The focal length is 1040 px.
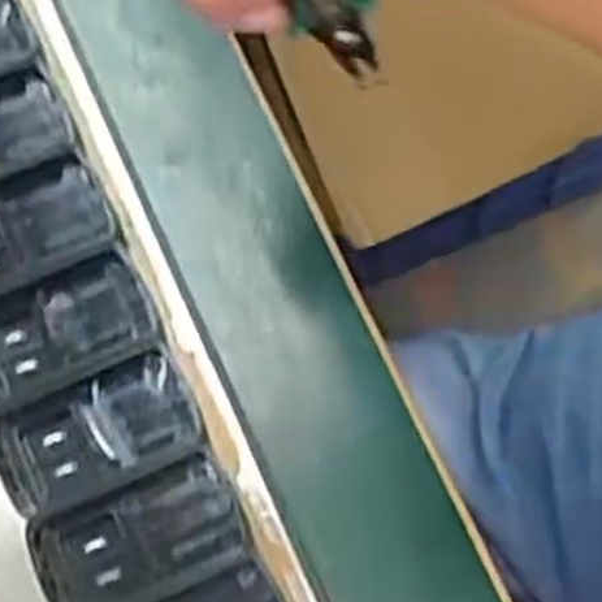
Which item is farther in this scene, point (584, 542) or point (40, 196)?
point (584, 542)

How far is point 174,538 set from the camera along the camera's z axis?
37.2cm

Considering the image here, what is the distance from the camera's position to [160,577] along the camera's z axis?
1.208 ft

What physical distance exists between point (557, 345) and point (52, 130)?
327mm

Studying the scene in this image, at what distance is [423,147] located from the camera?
635 mm

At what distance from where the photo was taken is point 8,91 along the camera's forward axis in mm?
440

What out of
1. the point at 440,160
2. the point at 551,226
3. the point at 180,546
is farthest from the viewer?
the point at 551,226

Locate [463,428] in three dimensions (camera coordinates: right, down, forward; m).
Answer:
(0.098, 0.077, 0.620)

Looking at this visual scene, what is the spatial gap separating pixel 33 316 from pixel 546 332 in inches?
13.05

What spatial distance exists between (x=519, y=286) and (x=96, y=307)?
842mm

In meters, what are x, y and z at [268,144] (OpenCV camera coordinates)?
(-0.014, -0.072, 0.502)

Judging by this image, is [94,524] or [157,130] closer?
[94,524]

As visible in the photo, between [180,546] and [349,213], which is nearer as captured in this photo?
[180,546]

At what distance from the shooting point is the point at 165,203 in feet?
1.551

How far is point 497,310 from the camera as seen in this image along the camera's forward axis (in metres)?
1.190

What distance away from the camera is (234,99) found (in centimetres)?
50.3

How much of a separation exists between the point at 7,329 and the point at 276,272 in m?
0.125

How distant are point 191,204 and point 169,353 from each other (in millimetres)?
103

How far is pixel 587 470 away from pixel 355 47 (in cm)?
29.9

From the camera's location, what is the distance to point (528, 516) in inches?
23.54

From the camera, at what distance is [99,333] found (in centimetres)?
40.3

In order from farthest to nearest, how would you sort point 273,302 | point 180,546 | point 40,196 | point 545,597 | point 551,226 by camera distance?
1. point 551,226
2. point 545,597
3. point 273,302
4. point 40,196
5. point 180,546

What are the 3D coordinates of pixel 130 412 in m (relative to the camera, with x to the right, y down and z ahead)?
(-0.061, 0.041, 0.391)
